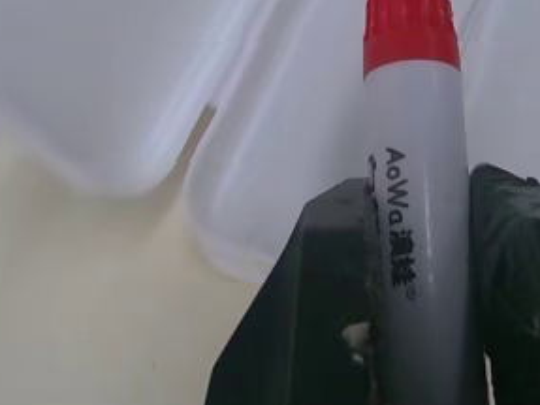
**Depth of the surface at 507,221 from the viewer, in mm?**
Looks like 80mm.

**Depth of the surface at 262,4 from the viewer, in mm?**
Looks like 208mm.

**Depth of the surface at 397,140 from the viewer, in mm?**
Looks like 96mm.

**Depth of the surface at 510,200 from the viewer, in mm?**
Looks like 85mm.

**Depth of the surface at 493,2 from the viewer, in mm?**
Looks like 196mm.

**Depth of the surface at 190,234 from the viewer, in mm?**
Looks like 194mm.

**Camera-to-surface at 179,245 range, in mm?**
It's roughly 195mm from the lens.

